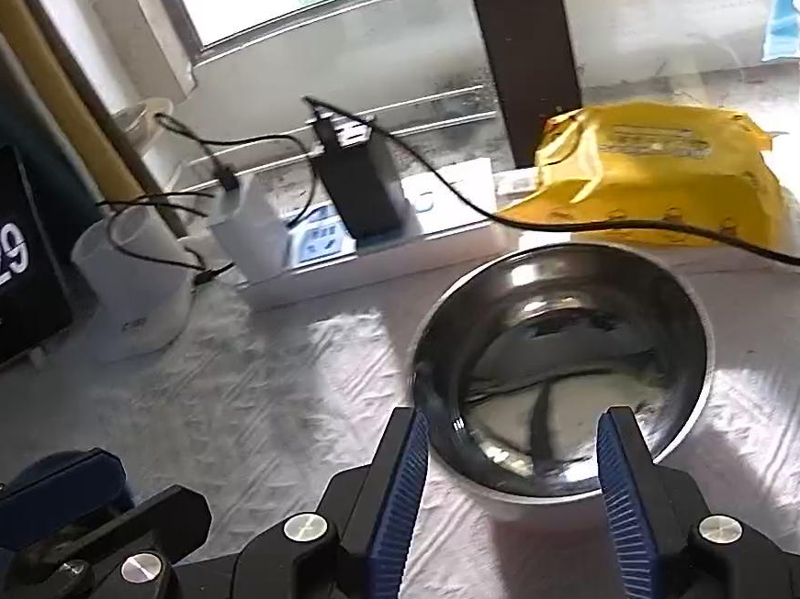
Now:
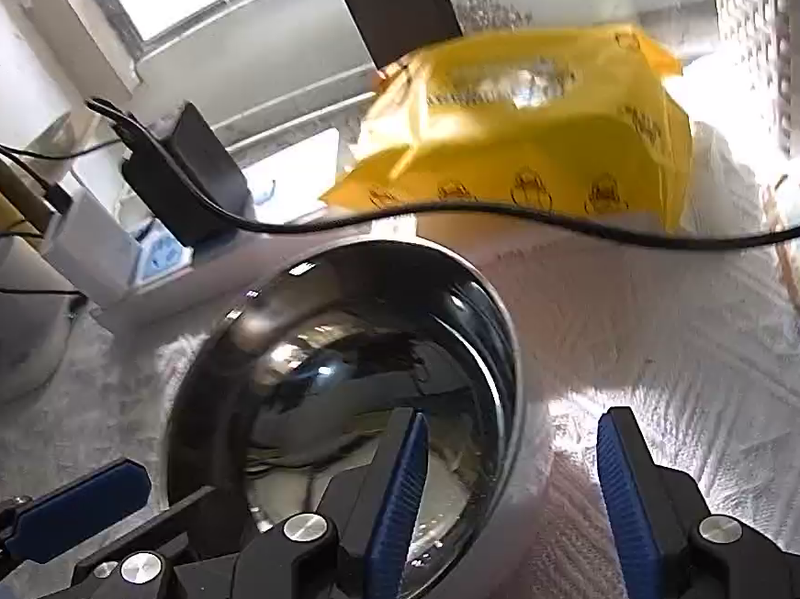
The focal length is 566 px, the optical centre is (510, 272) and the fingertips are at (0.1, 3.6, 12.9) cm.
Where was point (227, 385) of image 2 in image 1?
[462, 333]
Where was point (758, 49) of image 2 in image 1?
out of view
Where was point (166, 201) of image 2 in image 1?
[347, 197]
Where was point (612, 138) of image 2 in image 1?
[736, 192]
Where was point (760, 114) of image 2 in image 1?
out of view
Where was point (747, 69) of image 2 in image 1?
out of view
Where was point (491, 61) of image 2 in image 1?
[645, 123]
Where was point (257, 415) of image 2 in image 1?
[481, 356]
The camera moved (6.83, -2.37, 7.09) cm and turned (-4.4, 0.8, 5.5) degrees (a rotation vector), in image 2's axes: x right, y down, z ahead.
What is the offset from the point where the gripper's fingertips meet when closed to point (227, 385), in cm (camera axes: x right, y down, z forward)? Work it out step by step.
In image 1: (462, 333)
Lens distortion: too large to triangulate
Depth by eye ≈ 15.8 cm
Right of the camera ≈ -8.8 cm
Down from the camera ≈ 3.5 cm
Offset = (right, down, depth) - fingertips = (-8.8, 3.5, 15.8) - (0.1, 3.6, 12.9) = (-8.9, -0.1, 2.9) cm
Between the fingers? no
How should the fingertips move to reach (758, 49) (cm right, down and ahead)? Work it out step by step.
In image 1: out of view, so can't triangulate
Depth by eye ≈ 20.5 cm
Right of the camera ≈ 10.2 cm
Down from the camera ≈ -9.2 cm
Offset = (right, down, depth) - fingertips = (10.2, -9.2, 20.5) - (0.1, 3.6, 12.9) = (10.1, -12.8, 7.6) cm
Between the fingers? no
